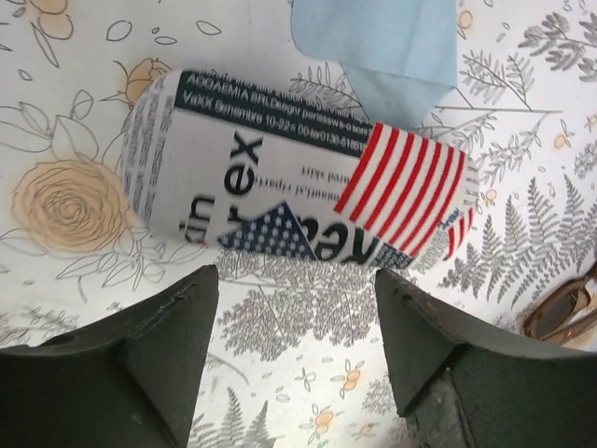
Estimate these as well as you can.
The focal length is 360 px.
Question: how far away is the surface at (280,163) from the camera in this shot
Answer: 12.6 cm

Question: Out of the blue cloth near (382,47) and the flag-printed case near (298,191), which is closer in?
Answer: the flag-printed case

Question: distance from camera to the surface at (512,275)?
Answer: 25.6 cm

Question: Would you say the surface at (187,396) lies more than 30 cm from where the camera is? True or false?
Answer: false

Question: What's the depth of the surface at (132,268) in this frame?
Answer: 15.8 cm

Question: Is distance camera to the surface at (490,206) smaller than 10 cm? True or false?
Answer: false

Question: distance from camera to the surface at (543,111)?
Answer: 20.8 cm

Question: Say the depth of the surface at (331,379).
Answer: 23.0 cm

